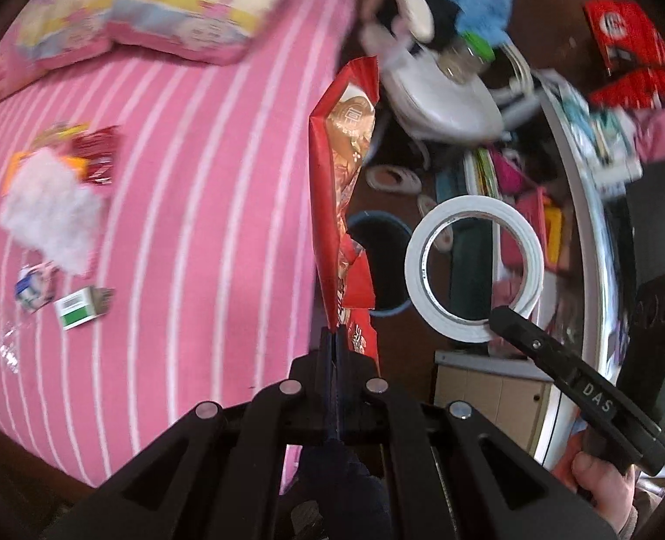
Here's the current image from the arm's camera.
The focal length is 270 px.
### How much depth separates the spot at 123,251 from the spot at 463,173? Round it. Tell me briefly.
65cm farther.

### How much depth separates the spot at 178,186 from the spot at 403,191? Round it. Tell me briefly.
69cm farther.

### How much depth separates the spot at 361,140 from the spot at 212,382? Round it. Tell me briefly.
21cm farther.

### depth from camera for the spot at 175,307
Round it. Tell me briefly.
31cm, roughly.

